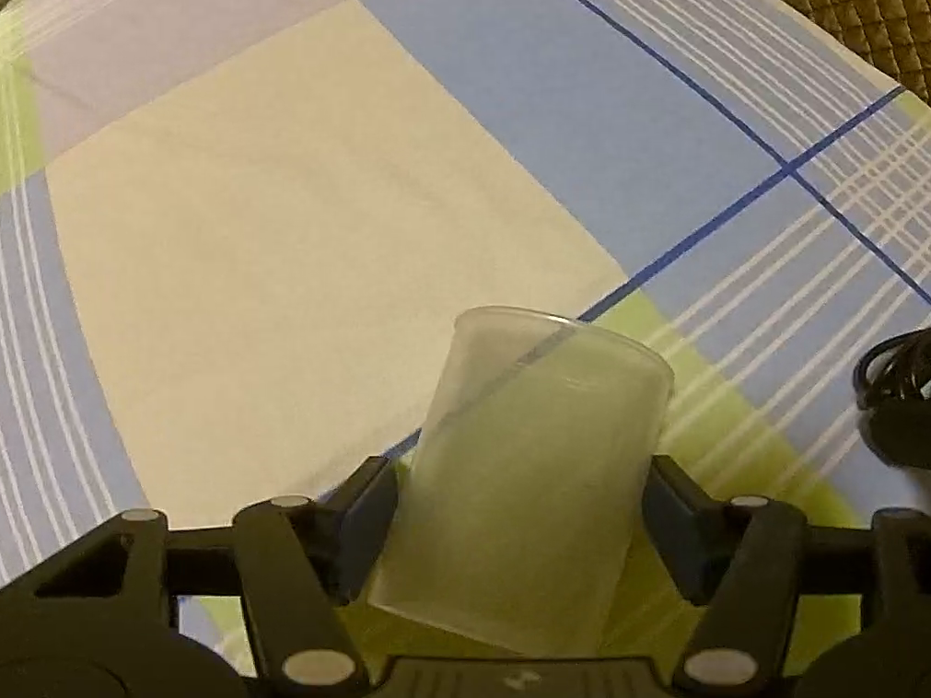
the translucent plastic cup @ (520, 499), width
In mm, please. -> 47 mm, roughly.
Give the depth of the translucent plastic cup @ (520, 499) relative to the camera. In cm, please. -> That's 13.3 cm.
